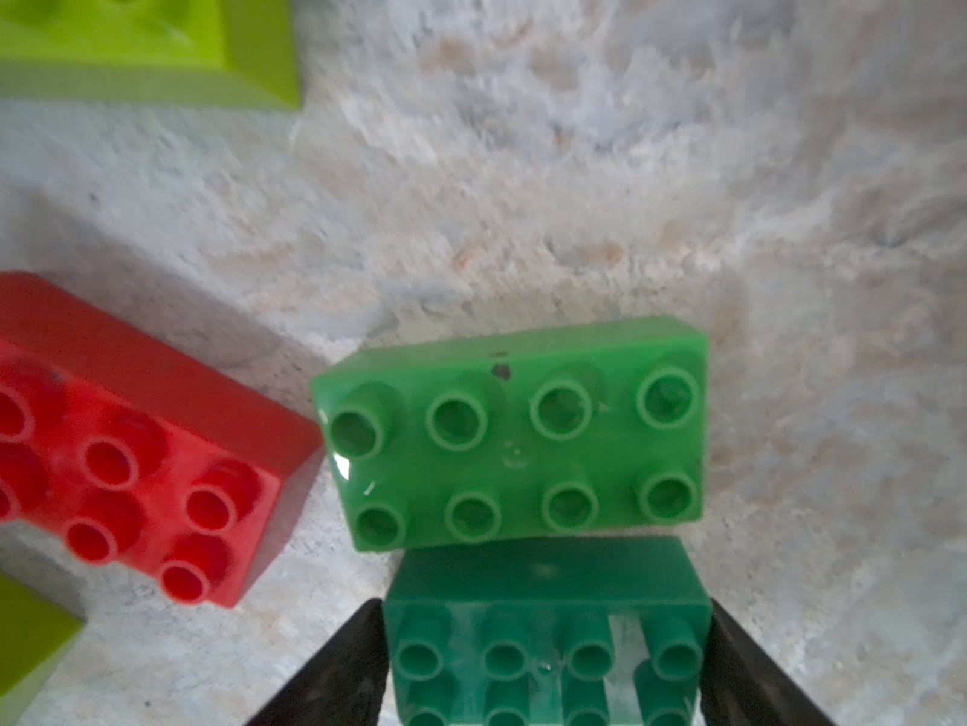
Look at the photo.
> Could you tell me the side and height adjustment to line the gripper up with the green brick near (536,432)?
About 0.0 centimeters to the left and 5.1 centimeters up.
